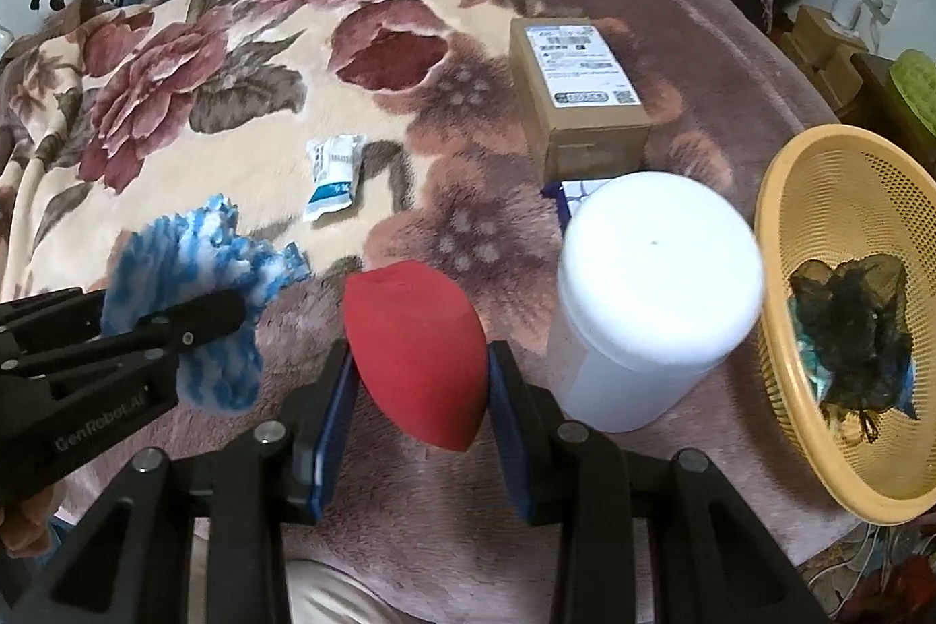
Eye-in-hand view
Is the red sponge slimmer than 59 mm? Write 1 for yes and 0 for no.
1
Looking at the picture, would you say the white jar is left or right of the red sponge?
right
